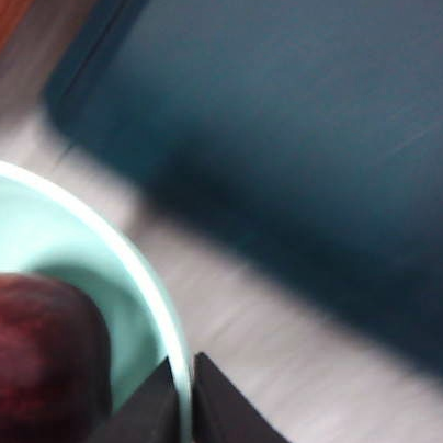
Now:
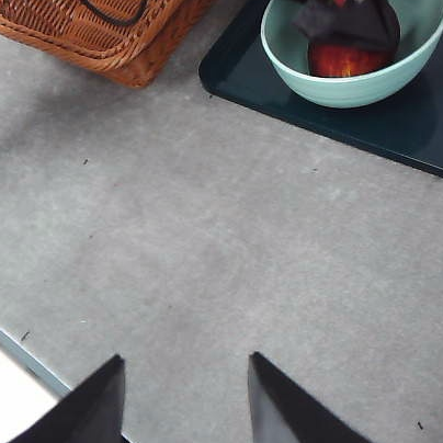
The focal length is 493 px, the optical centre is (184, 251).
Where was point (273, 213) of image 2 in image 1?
hidden
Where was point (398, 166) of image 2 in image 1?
[348, 342]
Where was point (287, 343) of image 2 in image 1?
out of view
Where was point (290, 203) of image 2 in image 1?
hidden
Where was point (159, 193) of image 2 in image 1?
out of view
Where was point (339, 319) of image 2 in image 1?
out of view
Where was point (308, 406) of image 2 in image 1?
on the gripper
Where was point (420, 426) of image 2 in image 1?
out of view
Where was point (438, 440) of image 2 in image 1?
out of view
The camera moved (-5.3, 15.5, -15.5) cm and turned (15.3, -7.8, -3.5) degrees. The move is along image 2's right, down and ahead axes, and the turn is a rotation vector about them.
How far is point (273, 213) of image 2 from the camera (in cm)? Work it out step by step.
In image 1: hidden, so can't triangulate
Depth by eye ≈ 35.3 cm
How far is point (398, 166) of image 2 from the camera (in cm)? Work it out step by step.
In image 1: (348, 342)
Lens distortion: small
Without the rotation = (348, 342) rotated by (-15.3, 7.8, 3.5) degrees = (436, 514)
Parallax in y = 514 - 166 = 348 px
Pixels from centre = 514 - 251 = 263 px
Depth = (focal length · move down - pixels from centre · move ahead) / parallax = (493 · 15.5 - 263 · (-15.5)) / 348 = (7641.5 - (-4076.5)) / 348 = 11718 / 348 = 33.7 cm
